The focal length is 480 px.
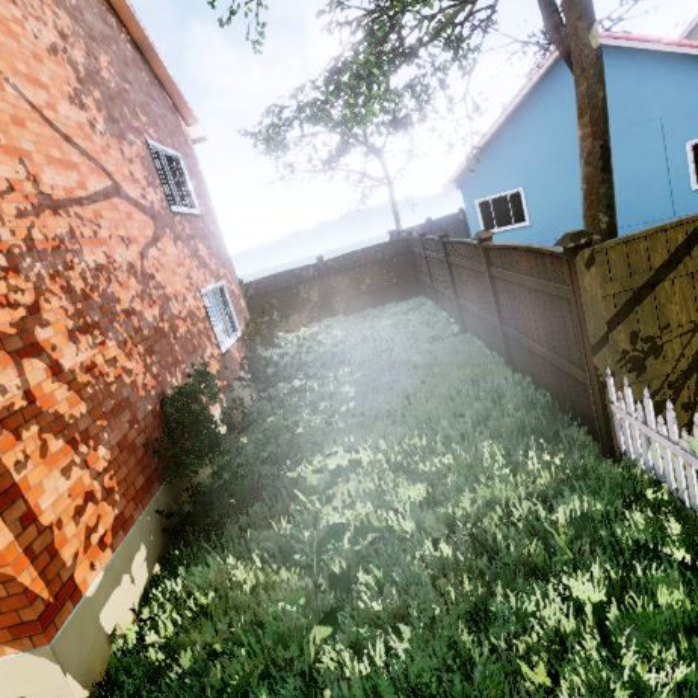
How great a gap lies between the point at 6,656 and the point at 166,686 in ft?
4.21

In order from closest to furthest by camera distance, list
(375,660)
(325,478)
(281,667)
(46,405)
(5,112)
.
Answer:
(375,660), (281,667), (46,405), (5,112), (325,478)

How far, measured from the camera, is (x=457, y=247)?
10.2 meters

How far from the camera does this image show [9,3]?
568cm

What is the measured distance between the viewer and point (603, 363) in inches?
201

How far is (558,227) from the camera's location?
17.2 metres

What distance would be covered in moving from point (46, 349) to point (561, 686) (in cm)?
514

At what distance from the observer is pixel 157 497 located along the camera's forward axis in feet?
20.0

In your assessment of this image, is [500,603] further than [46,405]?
No

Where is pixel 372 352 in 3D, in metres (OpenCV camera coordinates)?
(0.59, 0.08, 12.25)

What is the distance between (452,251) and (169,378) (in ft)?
21.9

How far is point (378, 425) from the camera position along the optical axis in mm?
7615

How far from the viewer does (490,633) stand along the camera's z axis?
3671mm

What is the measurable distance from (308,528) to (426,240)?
33.1ft

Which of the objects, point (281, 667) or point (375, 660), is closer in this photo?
point (375, 660)

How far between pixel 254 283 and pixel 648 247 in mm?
14595

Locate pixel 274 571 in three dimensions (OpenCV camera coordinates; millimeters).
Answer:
(-747, 2216, 4909)

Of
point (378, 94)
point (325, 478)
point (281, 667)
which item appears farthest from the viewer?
point (378, 94)

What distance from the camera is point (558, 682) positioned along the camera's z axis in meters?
3.31

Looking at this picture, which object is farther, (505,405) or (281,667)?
(505,405)

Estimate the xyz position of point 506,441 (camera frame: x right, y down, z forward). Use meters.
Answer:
(1.97, 1.15, 6.07)

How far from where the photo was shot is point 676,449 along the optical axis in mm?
4155

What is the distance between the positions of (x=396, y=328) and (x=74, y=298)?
9.49m
